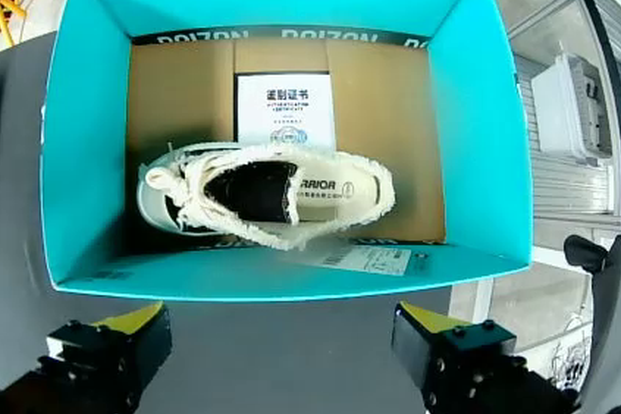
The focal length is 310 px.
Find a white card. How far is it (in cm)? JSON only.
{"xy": [279, 107], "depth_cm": 34.6}
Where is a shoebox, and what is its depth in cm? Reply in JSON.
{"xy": [146, 65], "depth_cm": 33.9}
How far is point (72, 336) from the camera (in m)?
0.07
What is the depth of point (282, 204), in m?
0.27
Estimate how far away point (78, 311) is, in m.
0.35
